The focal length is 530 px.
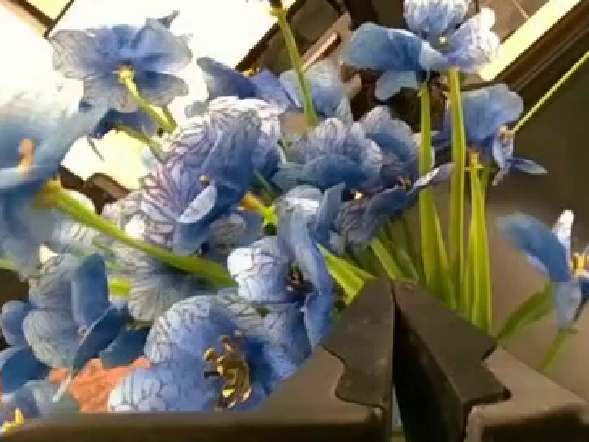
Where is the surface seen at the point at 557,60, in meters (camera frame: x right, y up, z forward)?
(0.304, 0.185, 0.575)

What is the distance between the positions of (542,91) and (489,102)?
0.47m

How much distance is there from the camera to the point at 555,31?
0.61m

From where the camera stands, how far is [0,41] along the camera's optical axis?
10.124 feet

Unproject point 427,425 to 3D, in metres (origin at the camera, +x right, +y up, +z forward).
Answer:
(0.019, -0.029, 0.075)

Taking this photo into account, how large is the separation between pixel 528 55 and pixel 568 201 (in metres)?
0.28

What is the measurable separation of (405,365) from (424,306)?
0.033 ft

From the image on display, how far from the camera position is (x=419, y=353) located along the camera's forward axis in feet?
0.26

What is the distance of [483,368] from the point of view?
0.216 ft

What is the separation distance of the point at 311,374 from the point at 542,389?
0.092 feet

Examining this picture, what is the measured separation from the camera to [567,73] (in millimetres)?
548

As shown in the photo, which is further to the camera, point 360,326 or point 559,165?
point 559,165

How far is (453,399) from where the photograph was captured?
0.06m

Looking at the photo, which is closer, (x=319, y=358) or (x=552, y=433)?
(x=552, y=433)

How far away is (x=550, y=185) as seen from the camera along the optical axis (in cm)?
46.1

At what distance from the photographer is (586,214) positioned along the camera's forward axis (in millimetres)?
404

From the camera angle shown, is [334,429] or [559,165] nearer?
[334,429]
